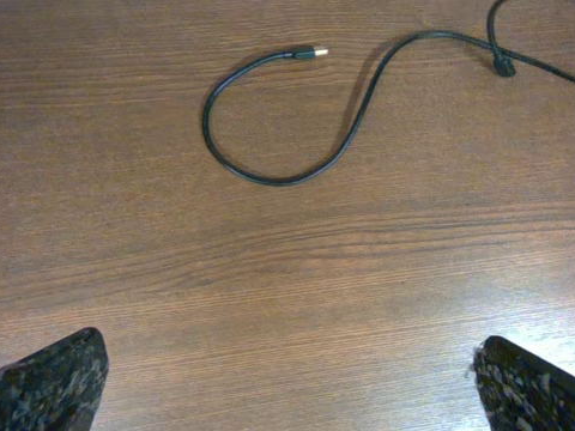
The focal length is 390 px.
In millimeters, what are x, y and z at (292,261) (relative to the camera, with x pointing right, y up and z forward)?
(5, -41, 348)

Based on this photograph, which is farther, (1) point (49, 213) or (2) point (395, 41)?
(2) point (395, 41)

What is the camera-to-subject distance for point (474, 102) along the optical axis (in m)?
0.370

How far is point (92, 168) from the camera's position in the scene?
345 mm

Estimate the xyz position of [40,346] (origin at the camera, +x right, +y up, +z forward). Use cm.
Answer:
(-20.7, -11.0, 33.0)

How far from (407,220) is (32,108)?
34.9cm

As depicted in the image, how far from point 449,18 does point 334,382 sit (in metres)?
0.364

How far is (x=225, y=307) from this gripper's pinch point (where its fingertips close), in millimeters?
257

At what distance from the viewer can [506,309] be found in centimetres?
35.5

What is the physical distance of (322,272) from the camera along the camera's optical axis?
348 mm

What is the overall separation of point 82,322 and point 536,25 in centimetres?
51.3

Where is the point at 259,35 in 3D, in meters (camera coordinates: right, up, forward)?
(-0.026, 0.168, 0.364)

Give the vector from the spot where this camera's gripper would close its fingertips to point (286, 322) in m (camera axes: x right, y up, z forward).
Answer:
(-0.003, -0.061, 0.248)

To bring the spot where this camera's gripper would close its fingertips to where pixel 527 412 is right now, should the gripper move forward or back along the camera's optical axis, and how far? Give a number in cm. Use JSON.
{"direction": "back", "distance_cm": 1.9}

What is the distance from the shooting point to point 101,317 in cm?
33.5

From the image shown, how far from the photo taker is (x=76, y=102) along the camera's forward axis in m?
0.349

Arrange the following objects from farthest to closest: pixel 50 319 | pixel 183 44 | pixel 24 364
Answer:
1. pixel 183 44
2. pixel 50 319
3. pixel 24 364

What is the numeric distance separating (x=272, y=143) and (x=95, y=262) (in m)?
0.186

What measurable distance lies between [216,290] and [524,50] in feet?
1.243

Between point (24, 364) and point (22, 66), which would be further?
point (22, 66)

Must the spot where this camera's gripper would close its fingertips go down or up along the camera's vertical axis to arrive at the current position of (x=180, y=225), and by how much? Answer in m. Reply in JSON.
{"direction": "up", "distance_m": 0.025}

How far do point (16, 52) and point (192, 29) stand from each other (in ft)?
0.510

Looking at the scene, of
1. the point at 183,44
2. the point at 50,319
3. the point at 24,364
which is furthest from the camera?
the point at 183,44

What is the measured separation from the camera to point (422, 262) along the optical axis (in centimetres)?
35.4

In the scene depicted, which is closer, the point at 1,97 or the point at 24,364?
the point at 24,364

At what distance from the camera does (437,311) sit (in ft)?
1.152

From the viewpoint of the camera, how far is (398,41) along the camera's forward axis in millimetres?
371
